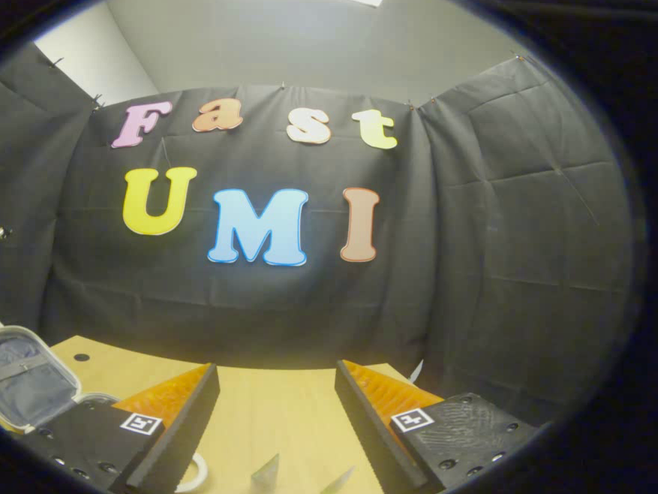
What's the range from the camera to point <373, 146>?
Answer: Around 95.4 cm
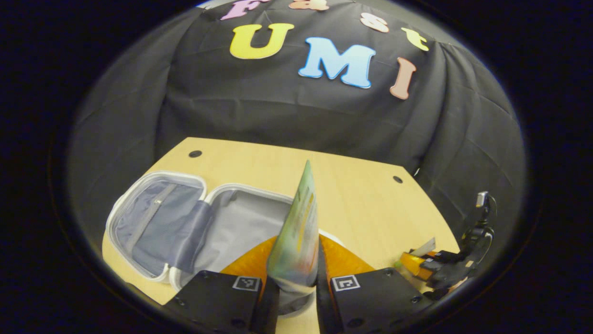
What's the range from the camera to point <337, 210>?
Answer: Around 44.3 cm
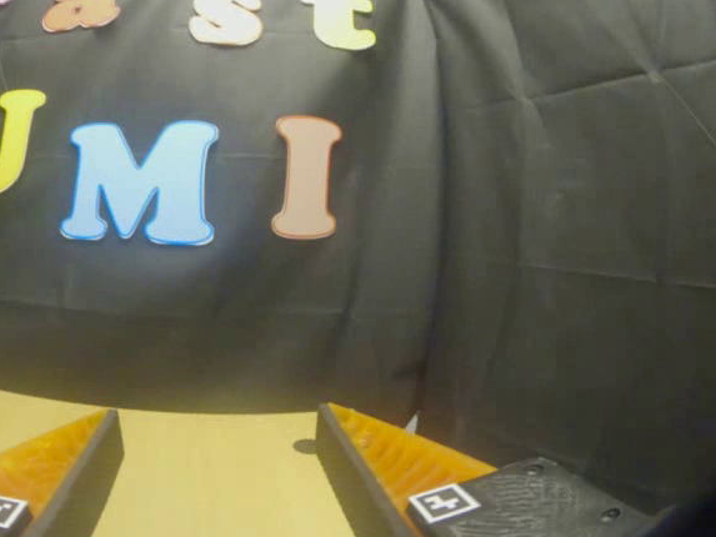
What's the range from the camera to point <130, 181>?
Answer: Around 72.1 cm
